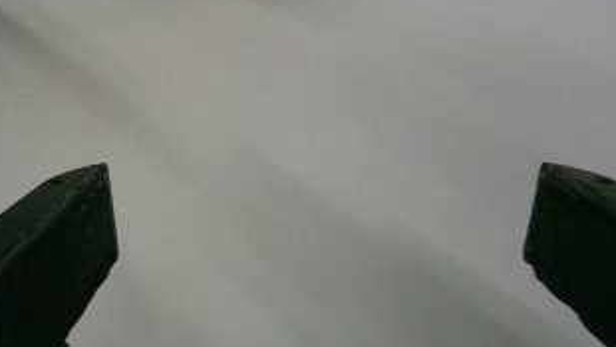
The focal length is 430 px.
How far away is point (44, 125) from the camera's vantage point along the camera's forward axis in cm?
17.4

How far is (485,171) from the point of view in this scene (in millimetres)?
148

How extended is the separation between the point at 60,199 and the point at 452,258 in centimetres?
11.0

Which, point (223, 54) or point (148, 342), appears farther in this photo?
point (223, 54)

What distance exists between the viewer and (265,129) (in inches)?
6.43

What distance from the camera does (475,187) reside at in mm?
146

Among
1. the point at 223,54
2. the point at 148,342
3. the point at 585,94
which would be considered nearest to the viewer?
the point at 148,342

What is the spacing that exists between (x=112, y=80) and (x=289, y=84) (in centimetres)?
7.9

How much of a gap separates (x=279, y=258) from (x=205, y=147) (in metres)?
0.052

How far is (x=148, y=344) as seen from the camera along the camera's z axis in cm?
13.1

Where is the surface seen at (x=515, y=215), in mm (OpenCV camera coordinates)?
(65, 13, 141)

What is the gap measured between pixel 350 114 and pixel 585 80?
85 millimetres

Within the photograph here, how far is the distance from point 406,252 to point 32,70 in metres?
0.182

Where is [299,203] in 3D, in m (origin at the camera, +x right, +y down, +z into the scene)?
(-0.003, 0.010, 0.149)

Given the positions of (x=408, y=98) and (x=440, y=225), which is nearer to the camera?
(x=440, y=225)

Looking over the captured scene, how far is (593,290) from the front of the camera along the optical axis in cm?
8.1

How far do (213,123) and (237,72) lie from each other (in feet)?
0.087

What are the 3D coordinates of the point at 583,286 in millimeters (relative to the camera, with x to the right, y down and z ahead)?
(50, 20, 83)

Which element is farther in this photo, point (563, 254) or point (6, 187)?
point (6, 187)

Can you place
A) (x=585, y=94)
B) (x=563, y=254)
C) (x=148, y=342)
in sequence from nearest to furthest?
(x=563, y=254)
(x=148, y=342)
(x=585, y=94)

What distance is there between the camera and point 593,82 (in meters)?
0.161

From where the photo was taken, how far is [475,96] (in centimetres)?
16.2

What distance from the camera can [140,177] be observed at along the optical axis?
158 mm
